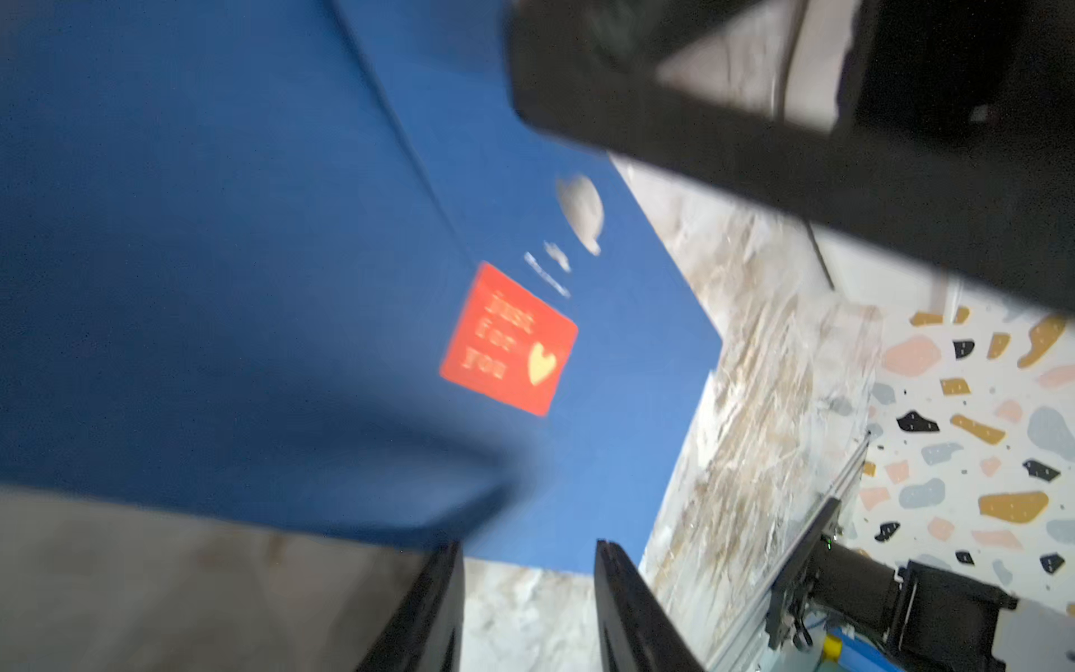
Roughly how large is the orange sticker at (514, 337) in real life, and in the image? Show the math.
True size: about 2.7 cm
Edge pixels: (491, 397), (531, 294)
Apparent size = sqrt((531 - 491)^2 + (397 - 294)^2) = 110 px
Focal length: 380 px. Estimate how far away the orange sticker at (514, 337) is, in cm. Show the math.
Depth = focal length * true size / apparent size = 380 * 2.7 / 110 = 9.3 cm
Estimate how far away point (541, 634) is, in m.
0.13
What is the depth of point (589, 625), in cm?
14.5
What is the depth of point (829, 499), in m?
0.44
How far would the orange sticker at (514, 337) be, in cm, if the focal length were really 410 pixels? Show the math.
Depth = focal length * true size / apparent size = 410 * 2.7 / 110 = 10.1 cm
